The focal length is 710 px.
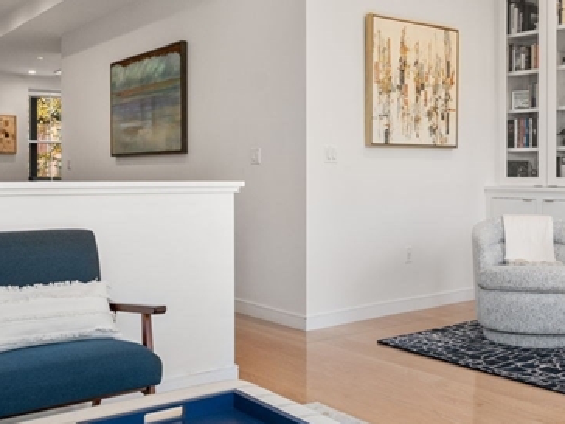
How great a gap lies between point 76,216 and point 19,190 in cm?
30

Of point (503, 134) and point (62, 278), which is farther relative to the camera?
point (503, 134)

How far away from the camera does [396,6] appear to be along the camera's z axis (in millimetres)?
5293

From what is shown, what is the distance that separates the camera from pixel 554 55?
215 inches

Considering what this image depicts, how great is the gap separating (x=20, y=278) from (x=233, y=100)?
2967 mm

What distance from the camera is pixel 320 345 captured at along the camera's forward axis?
4.55m

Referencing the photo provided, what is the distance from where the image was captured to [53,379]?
99.3 inches

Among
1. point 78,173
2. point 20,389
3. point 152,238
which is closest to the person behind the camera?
point 20,389

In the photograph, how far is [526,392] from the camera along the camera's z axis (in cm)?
353

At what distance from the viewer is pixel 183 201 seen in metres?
3.68

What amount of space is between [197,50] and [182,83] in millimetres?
334

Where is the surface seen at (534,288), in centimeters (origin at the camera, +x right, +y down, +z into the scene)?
(150, 44, 417)

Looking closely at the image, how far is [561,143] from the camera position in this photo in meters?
5.51

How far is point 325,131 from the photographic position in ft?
16.2

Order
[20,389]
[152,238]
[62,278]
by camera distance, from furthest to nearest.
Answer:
[152,238] → [62,278] → [20,389]

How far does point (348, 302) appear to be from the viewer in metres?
5.19

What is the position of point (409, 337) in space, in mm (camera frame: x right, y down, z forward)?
(829, 799, 4635)

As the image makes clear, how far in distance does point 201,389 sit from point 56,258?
1.25 meters

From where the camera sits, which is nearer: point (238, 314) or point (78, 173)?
point (238, 314)

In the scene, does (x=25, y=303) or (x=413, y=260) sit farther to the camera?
(x=413, y=260)

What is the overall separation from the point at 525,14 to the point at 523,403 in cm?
363

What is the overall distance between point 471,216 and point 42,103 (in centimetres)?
810

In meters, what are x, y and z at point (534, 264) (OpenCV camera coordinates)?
(1.55, 0.32, 4.31)
